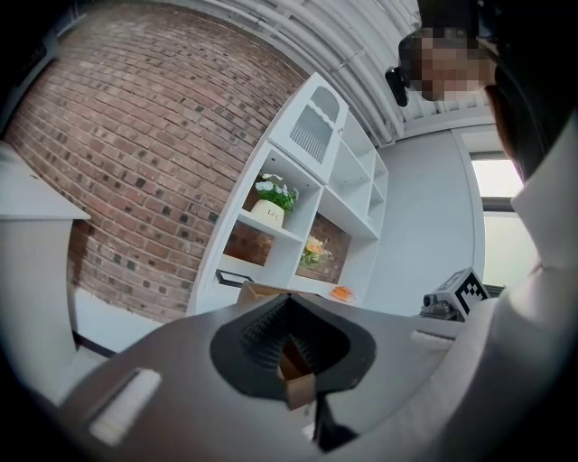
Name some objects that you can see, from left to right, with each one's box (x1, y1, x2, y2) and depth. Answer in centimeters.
- white shelf cabinet: [188, 74, 388, 314]; 51.5 cm
- black picture frame: [216, 269, 254, 288]; 44.9 cm
- brown cardboard box: [238, 282, 311, 303]; 19.1 cm
- white flower pot: [251, 199, 284, 228]; 46.7 cm
- orange flower bouquet: [301, 236, 331, 264]; 58.1 cm
- orange object: [331, 286, 353, 302]; 88.1 cm

